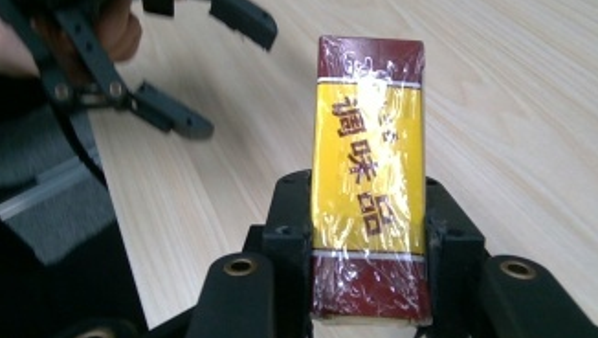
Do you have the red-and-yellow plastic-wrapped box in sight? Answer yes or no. yes
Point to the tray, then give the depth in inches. not in this picture
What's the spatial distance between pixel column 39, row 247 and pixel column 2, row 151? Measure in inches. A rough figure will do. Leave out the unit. 16
